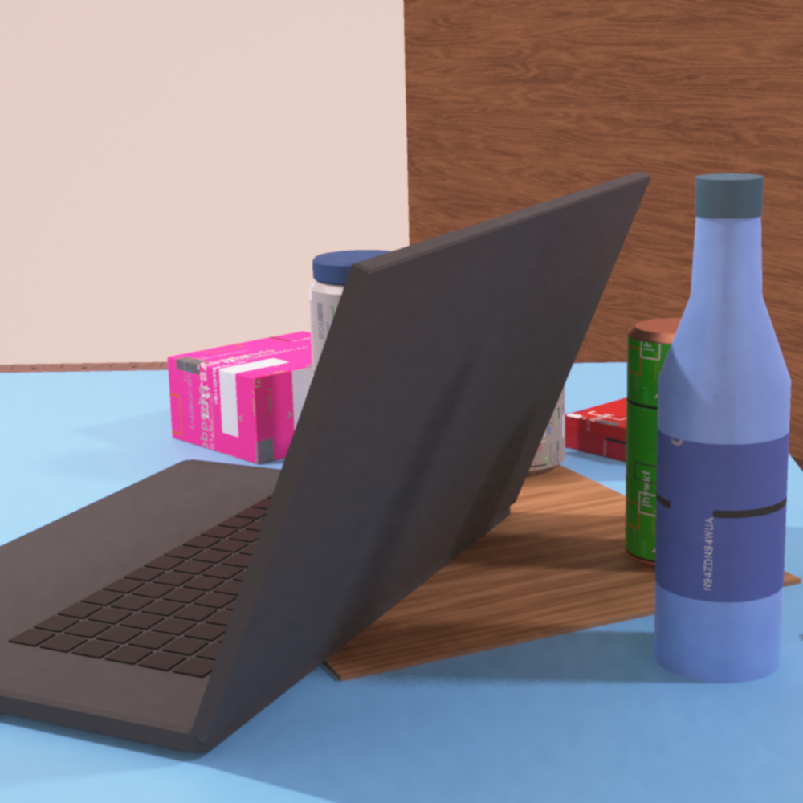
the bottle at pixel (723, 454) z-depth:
68.6 cm
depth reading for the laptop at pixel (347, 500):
65.9 cm
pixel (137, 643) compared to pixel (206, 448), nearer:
pixel (137, 643)
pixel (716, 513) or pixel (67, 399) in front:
pixel (716, 513)
